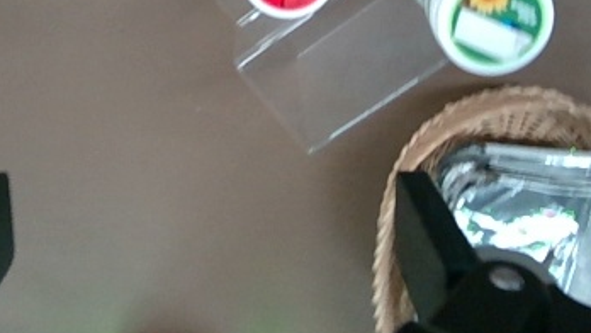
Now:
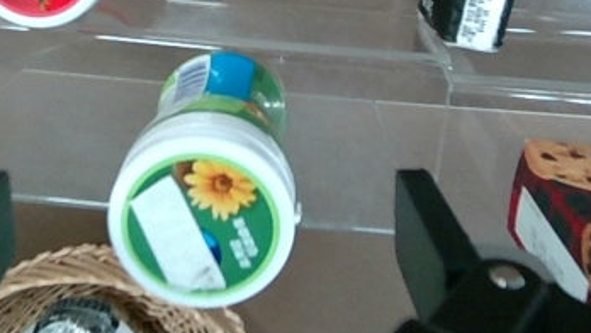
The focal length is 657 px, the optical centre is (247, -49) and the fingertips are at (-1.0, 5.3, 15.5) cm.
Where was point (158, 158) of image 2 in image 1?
[448, 8]
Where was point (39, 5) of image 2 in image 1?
out of view
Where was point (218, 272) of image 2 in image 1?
[523, 36]
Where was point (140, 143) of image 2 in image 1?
[432, 11]
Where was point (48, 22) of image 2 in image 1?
out of view
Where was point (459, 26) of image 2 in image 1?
out of view
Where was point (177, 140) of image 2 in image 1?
out of view
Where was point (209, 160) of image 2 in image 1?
out of view
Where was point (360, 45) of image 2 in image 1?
out of view
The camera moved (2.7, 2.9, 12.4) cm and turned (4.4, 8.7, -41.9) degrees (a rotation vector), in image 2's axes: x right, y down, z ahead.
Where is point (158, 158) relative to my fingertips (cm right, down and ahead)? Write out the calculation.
In image 1: (448, 8)
Lens distortion: small
With the camera's turn undone = (448, 8) rotated by (-4.4, -8.7, 41.9) degrees = (249, 137)
Shift in x = 249 - 158 = 91 px
Pixels from centre = 249 - 247 = 2 px
Depth = (focal length × move right - pixels from centre × move ahead) / shift = (657 × 2.7 - 2 × 12.4) / 91 = (1773.9 - 24.8) / 91 = 1749.1 / 91 = 19.2 cm
Right of the camera = (x - centre x) × depth / focal length = (158 - 247) × 19.2 / 657 = -2.6 cm
Down from the camera = (y - centre y) × depth / focal length = (158 - (-49)) × 19.2 / 657 = 6.0 cm
Offset = (right, down, depth) - fingertips = (-2.6, 6.0, 19.2) - (-1.0, 5.3, 15.5) = (-1.6, 0.7, 3.7) cm
Between the fingers? no
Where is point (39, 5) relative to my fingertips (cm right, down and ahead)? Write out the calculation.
In image 1: out of view, so can't triangulate
Depth ≈ 24.3 cm
Right of the camera = (x - centre x) × depth / focal length = (39 - 247) × 24.3 / 657 = -7.7 cm
Down from the camera = (y - centre y) × depth / focal length = (5 - (-49)) × 24.3 / 657 = 2.0 cm
Offset = (right, down, depth) - fingertips = (-7.7, 2.0, 24.3) - (-1.0, 5.3, 15.5) = (-6.7, -3.3, 8.8) cm
Between the fingers? no
